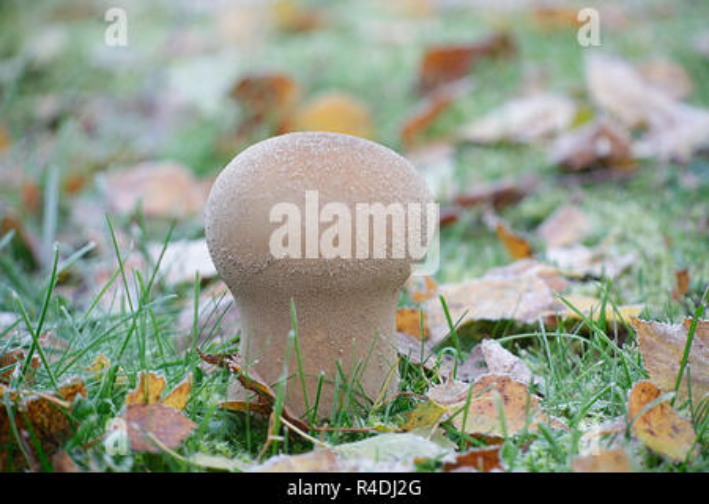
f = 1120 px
In the real scene, the puffball mushroom at <319, 259> and the mushroom cap at <290, 185> are separated by 1.0 inches, point to point.
In this image, the depth of the fallen leaf at <497, 296> is roughly 17.6 inches.
From where the picture was taken, the yellow leaf at <334, 115> is about 29.0 inches away.
